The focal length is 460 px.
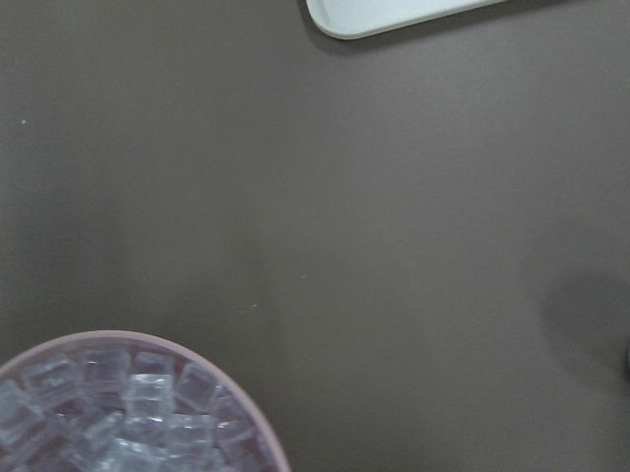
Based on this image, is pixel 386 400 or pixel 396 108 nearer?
pixel 386 400

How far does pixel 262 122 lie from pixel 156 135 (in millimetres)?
88

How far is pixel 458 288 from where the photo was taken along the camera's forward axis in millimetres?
298

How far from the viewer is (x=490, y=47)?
32.0cm

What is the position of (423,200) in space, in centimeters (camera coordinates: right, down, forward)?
(7.4, -2.6, 31.3)

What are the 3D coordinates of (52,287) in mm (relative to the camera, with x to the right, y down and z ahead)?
(-206, 38, 358)

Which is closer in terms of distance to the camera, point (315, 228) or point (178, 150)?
point (315, 228)

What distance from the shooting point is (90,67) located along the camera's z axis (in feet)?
1.276

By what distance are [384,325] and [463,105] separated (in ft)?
0.529

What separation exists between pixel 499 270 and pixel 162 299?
0.236 metres

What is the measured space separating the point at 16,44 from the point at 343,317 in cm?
38.5

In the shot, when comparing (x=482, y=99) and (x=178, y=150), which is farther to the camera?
(x=178, y=150)

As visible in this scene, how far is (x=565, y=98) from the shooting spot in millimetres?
304

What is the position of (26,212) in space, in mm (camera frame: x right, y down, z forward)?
(-239, -21, 377)

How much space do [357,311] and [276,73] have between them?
0.621ft

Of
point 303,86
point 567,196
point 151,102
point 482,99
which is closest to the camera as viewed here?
point 567,196

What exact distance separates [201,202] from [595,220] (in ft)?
0.882

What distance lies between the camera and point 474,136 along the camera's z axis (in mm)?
312

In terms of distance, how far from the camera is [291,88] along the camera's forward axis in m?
0.345

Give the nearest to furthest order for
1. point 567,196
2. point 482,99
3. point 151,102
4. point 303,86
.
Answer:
point 567,196
point 482,99
point 303,86
point 151,102

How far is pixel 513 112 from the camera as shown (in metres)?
0.310

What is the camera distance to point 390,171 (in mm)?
321

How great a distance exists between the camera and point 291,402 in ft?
0.992
